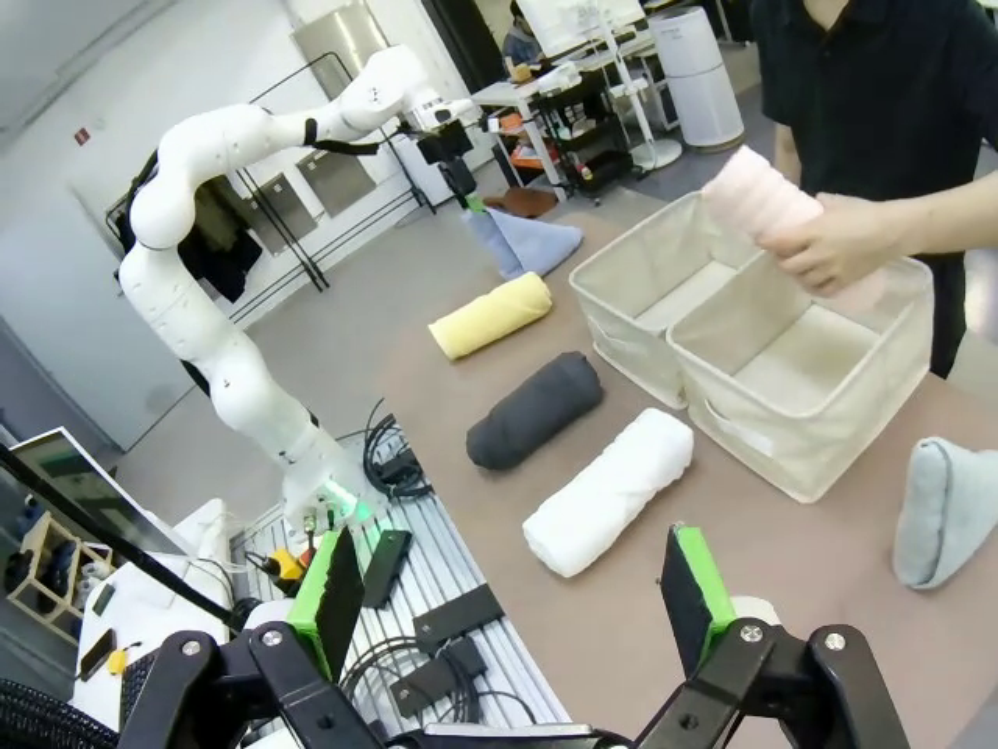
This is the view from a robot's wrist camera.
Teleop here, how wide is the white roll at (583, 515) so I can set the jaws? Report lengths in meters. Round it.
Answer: Roughly 0.08 m.
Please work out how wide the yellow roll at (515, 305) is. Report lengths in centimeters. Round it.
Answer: Approximately 8 cm.
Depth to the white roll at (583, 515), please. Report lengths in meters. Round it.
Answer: About 0.60 m.
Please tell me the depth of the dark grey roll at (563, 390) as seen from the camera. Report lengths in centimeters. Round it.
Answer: I'd say 76 cm.
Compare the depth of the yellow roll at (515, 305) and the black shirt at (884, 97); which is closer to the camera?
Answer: Looks like the black shirt.
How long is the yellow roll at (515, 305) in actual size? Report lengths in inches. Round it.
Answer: Approximately 8 in.
